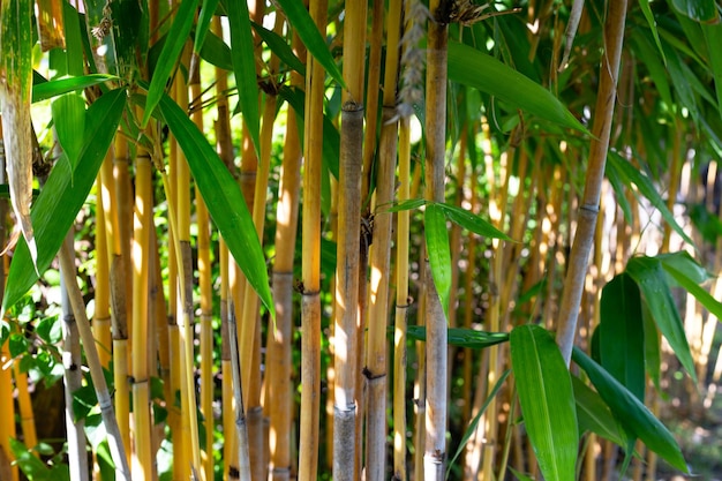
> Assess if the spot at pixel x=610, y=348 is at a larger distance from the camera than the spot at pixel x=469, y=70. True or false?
True
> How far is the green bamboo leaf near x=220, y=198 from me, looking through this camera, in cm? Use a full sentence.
Along the camera's viewing axis, the green bamboo leaf near x=220, y=198 is 99.8 cm out.
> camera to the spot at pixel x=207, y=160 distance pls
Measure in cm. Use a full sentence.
The camera is separated from the spot at pixel x=207, y=160 by 100.9 cm.
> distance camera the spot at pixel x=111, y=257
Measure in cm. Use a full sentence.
The spot at pixel x=111, y=257 appears at a camera distance of 124.6 cm.
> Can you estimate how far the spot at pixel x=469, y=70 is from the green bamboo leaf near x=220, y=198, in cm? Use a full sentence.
The distance separating the green bamboo leaf near x=220, y=198 and the spot at pixel x=469, y=70 is roughly 29.7 cm.
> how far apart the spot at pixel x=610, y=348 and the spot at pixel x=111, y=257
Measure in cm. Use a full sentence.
The real-world distance between the spot at pixel x=610, y=348 and the spot at pixel x=111, y=257 is approximately 64.3 cm.
